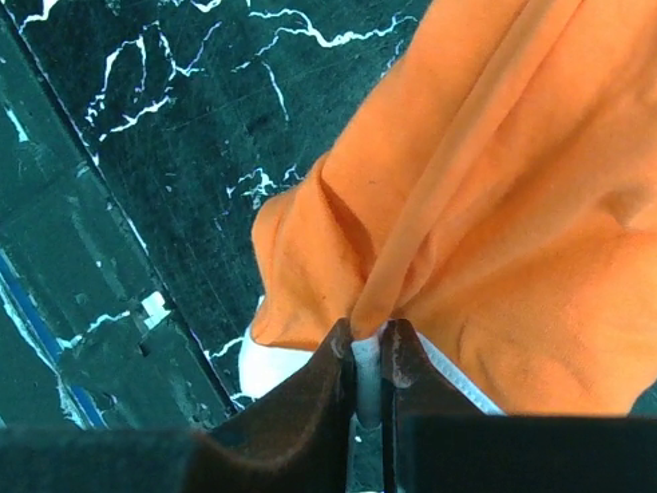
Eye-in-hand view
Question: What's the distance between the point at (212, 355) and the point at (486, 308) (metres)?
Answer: 0.106 metres

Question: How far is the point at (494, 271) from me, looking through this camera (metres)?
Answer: 0.132 metres

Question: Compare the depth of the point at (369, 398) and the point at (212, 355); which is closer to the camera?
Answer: the point at (369, 398)

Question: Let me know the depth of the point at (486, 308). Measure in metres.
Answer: 0.136 metres

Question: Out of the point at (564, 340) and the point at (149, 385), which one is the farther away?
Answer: the point at (149, 385)

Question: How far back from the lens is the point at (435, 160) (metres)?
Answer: 0.134 metres

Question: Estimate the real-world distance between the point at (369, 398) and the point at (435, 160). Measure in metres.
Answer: 0.056 metres

